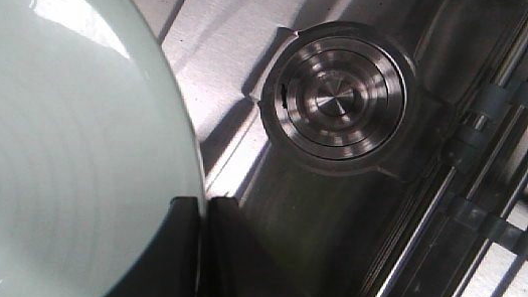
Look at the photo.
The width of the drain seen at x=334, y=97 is 11.7cm.
